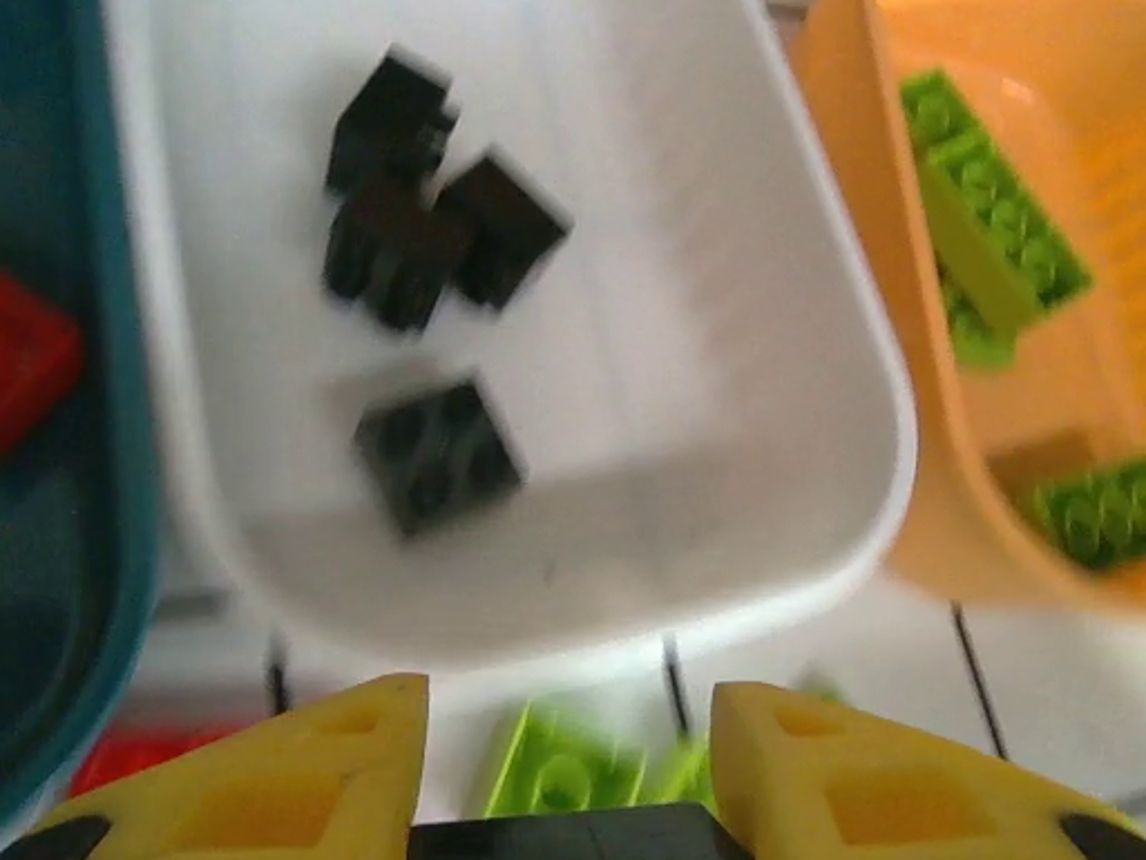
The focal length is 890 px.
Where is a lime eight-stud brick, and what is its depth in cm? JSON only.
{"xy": [1113, 514], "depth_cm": 27.6}
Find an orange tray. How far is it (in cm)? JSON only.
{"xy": [1102, 83], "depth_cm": 34.7}
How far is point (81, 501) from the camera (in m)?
0.20
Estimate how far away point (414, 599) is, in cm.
21.7
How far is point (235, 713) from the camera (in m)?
0.20
